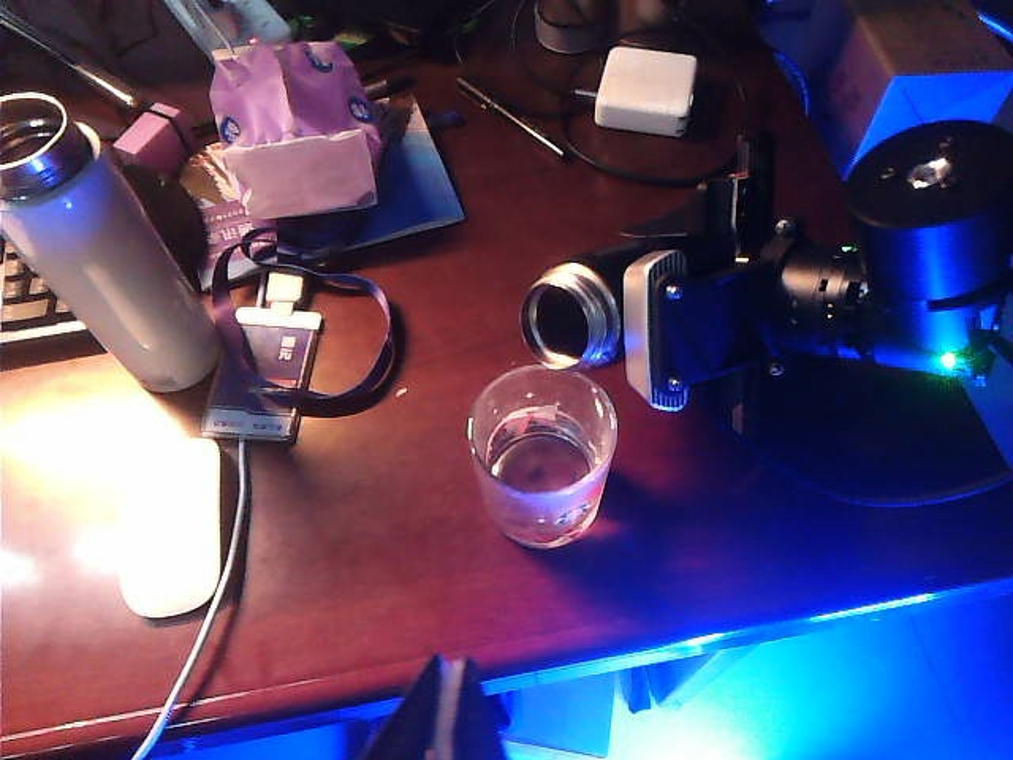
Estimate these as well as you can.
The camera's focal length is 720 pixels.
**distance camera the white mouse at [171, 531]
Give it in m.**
about 0.441 m

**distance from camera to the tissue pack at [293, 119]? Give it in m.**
about 0.506 m

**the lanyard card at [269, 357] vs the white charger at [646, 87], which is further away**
the white charger

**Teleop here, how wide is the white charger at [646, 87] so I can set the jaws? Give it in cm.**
about 8.0 cm

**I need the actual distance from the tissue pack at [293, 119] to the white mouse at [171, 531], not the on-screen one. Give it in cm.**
about 28.8 cm

